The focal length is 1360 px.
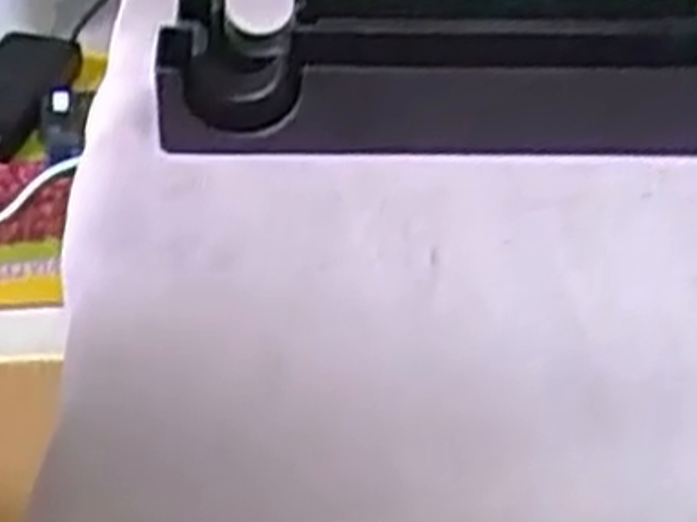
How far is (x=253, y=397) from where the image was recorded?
312mm

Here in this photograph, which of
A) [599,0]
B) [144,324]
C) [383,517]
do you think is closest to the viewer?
[383,517]

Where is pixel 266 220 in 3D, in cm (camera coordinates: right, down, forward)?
(-2.2, -1.1, 37.1)

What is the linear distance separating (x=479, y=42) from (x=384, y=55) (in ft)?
0.093

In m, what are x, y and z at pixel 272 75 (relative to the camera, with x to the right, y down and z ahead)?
(-0.023, -0.055, 0.400)

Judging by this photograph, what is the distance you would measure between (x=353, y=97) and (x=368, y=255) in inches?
2.29

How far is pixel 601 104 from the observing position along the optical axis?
15.78 inches

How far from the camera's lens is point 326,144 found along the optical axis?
1.316 ft

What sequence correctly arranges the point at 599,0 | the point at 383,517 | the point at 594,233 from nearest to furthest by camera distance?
1. the point at 383,517
2. the point at 594,233
3. the point at 599,0

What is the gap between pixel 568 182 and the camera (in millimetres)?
400

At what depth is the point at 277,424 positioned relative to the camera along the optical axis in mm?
306

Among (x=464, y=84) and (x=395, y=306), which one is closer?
(x=395, y=306)

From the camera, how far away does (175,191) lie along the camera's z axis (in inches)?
15.15

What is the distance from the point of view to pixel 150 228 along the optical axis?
14.51 inches

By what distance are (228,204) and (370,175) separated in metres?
0.043

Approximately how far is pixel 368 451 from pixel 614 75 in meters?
0.154

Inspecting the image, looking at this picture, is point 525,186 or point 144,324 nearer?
point 144,324

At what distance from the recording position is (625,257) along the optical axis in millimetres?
367

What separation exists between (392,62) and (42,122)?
0.759 metres

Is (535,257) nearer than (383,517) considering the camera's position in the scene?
No

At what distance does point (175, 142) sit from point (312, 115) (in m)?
0.041

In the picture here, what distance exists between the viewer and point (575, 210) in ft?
1.274

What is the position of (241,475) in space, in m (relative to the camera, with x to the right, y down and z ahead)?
(-0.023, 0.046, 0.289)
